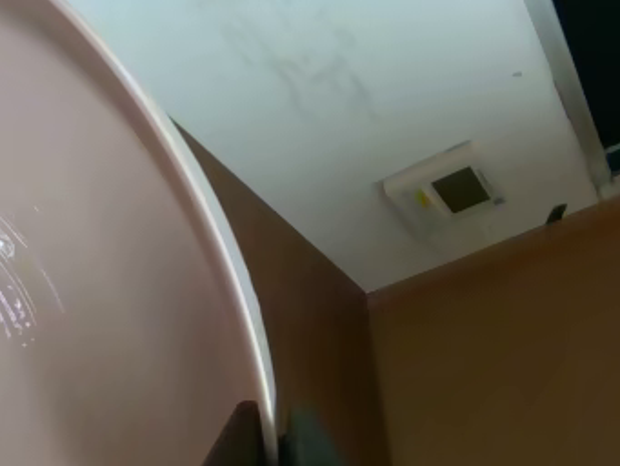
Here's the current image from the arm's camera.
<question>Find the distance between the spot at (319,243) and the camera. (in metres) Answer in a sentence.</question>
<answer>The spot at (319,243) has a depth from the camera of 0.860 metres.</answer>
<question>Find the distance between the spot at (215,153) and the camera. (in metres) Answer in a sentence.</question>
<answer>The spot at (215,153) has a depth from the camera of 0.703 metres.</answer>
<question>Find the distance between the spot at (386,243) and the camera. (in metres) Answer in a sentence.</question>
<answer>The spot at (386,243) has a depth from the camera of 0.876 metres.</answer>
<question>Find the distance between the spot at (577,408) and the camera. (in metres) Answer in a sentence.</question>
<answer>The spot at (577,408) has a depth from the camera of 0.732 metres.</answer>
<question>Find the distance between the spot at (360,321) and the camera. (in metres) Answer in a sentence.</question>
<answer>The spot at (360,321) has a depth from the camera of 0.904 metres.</answer>
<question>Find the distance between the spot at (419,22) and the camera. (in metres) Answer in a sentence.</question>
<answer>The spot at (419,22) has a depth from the camera of 0.594 metres.</answer>
